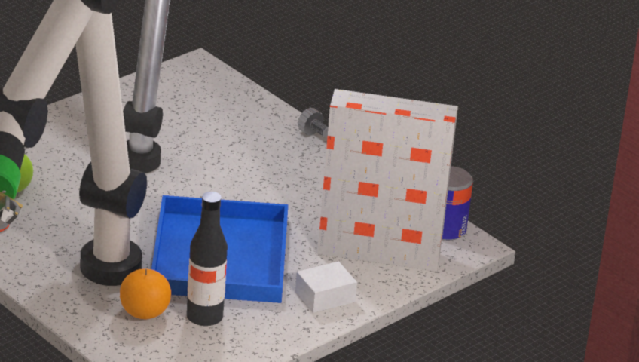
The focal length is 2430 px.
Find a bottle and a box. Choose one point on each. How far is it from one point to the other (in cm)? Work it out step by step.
Bottle: at (207, 265), depth ≈ 386.2 cm
Box: at (325, 286), depth ≈ 397.0 cm
Difference across the image ≈ 19.2 cm
Depth difference = 397.0 - 386.2 = 10.8 cm
Straight-line distance = √(difference across the image² + depth difference²) = √(19.2² + 10.8²) = 22.0 cm
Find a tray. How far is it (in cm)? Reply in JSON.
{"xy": [245, 240], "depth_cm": 413.5}
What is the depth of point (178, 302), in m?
3.98
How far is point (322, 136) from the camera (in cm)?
443.7
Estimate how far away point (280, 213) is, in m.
4.19
